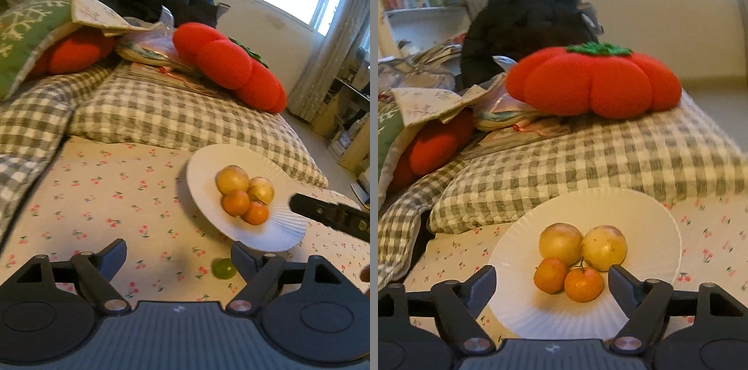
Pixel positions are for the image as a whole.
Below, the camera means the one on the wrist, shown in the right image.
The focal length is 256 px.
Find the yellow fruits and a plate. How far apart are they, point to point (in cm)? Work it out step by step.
Yellow fruits: at (561, 243), depth ≈ 27.7 cm
Plate: at (643, 210), depth ≈ 28.0 cm
Gap in the image plane ≈ 10.1 cm
Depth gap = 28.0 − 27.7 = 0.3 cm
Total distance = √(gap in the image plane² + depth gap²) = √(10.1² + 0.3²) = 10.1 cm
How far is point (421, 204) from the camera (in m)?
0.476
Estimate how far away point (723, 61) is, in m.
1.553
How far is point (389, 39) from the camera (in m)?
1.034
